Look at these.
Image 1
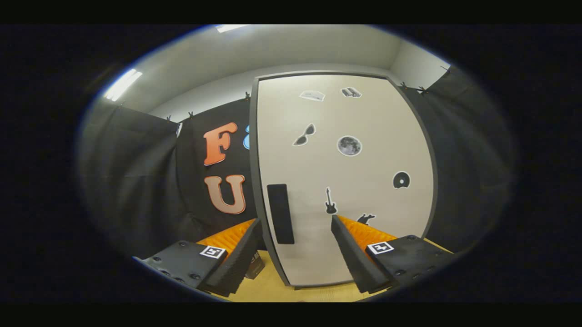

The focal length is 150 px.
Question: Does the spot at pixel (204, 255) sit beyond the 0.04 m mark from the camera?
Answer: yes

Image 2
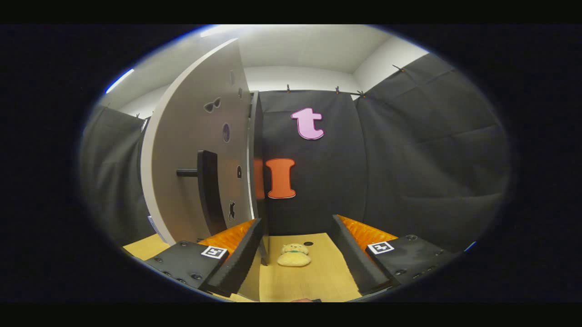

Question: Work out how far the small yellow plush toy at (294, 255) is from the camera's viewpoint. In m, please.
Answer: 0.585

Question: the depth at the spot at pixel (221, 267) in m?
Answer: 0.061

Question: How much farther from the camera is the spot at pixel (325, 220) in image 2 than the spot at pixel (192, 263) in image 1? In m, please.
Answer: 0.899

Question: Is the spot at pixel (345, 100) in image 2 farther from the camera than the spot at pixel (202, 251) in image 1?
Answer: yes

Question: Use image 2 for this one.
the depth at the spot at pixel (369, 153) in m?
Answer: 0.944

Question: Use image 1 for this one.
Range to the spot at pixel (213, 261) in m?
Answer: 0.057

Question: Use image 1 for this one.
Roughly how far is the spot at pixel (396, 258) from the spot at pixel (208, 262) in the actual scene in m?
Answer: 0.103

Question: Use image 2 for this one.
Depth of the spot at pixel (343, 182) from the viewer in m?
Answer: 0.953

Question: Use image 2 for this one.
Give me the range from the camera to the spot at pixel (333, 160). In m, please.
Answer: 0.960

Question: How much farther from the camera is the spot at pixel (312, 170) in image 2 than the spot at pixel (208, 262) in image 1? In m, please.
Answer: 0.897

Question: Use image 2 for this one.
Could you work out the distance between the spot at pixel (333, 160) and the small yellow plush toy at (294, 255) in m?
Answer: 0.699

